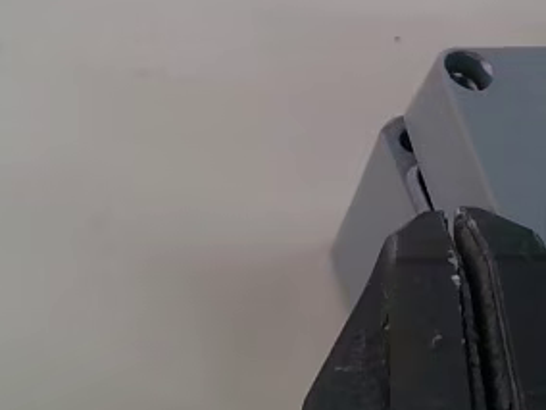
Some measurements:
[request] How much distance separates the camera from pixel (462, 174)?
Options: 0.11 meters | 0.05 meters
[reply] 0.11 meters
[request] Is pixel (389, 305) nearer the camera than pixel (518, 60) is?
Options: Yes | No
[reply] Yes
[request] dist pixel (331, 287) to pixel (475, 339)?
Options: 0.06 meters | 0.04 meters | 0.08 meters
[reply] 0.08 meters
[request] How far away from the viewer does pixel (475, 339) sit?
Options: 0.12 meters | 0.20 meters | 0.07 meters | 0.04 meters
[reply] 0.07 meters
[request] Next: pixel (331, 287) or pixel (391, 291), which is closer to the camera?
Options: pixel (391, 291) | pixel (331, 287)
[reply] pixel (391, 291)
[request] I want to know how far pixel (389, 305) is from pixel (518, 60).
Options: 0.12 meters | 0.06 meters | 0.03 meters
[reply] 0.06 meters
